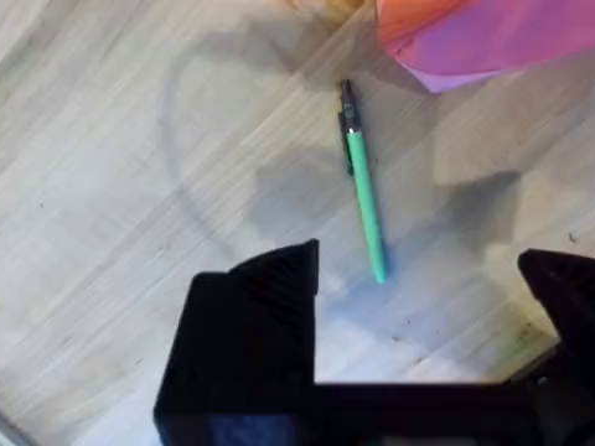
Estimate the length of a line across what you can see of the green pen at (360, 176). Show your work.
Real size ≈ 14.5 cm
Endpoints: (342, 81), (381, 283)
Size in pixels = √((381 − 342)² + (283 − 81)²) = 206 px
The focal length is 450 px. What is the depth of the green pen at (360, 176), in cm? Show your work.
Distance = focal length × real size ÷ size in pixels = 450 × 14.5 ÷ 206 = 31.7 cm
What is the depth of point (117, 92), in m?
0.30
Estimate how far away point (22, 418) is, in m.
0.38
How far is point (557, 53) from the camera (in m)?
0.26
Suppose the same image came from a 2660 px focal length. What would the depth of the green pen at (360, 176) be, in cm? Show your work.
Distance = focal length × real size ÷ size in pixels = 2660 × 14.5 ÷ 206 = 187.2 cm
